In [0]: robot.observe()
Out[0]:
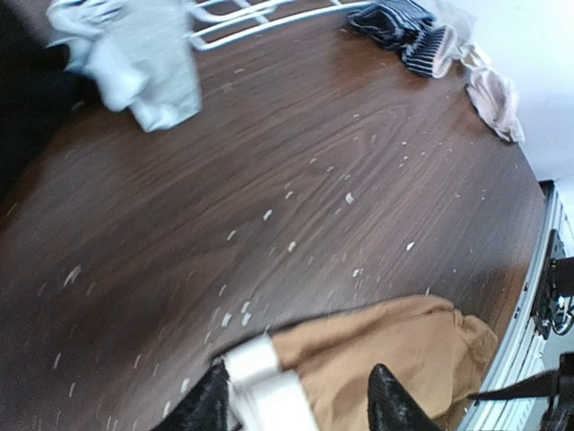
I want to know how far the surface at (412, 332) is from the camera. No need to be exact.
20 cm
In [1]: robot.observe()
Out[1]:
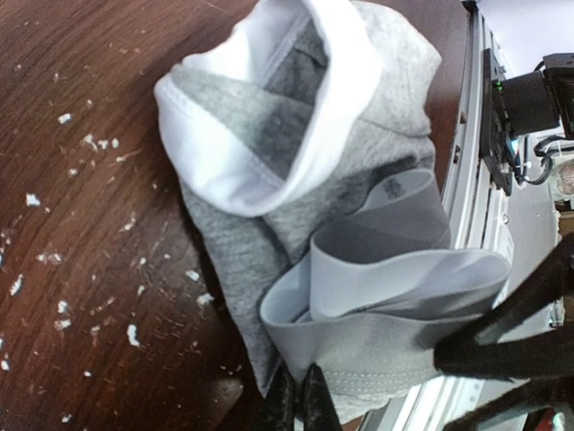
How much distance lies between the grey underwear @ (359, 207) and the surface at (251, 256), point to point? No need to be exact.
4 cm
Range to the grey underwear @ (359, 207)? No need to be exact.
9 cm
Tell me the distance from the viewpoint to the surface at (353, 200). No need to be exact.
9 cm
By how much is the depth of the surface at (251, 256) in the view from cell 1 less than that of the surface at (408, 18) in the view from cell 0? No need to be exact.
15 cm
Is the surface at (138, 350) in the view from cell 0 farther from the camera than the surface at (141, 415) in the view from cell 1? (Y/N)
Y
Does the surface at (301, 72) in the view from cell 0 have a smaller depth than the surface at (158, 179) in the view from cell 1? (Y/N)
N
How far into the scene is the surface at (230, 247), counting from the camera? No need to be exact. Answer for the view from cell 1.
8 cm
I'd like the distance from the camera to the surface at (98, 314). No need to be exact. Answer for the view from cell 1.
7 cm
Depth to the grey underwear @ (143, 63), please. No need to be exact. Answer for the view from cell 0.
12 cm
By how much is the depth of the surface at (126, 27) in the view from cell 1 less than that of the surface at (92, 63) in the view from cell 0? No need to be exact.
4 cm
